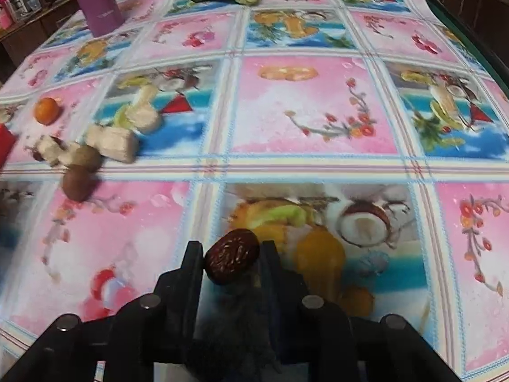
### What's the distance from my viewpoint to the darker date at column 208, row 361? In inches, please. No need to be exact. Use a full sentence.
In camera coordinates, the darker date at column 208, row 361 has a depth of 5 in.

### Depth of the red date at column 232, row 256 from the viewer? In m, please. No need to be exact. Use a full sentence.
From the viewpoint of this photo, the red date at column 232, row 256 is 0.12 m away.

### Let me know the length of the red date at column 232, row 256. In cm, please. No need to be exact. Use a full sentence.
The overall length of the red date at column 232, row 256 works out to 3 cm.

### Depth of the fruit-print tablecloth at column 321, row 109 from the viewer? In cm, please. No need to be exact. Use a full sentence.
Looking through the camera, the fruit-print tablecloth at column 321, row 109 is about 20 cm away.

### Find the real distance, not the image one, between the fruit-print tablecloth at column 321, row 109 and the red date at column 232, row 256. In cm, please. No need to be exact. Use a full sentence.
Measured point to point, the fruit-print tablecloth at column 321, row 109 and the red date at column 232, row 256 are 14 cm apart.

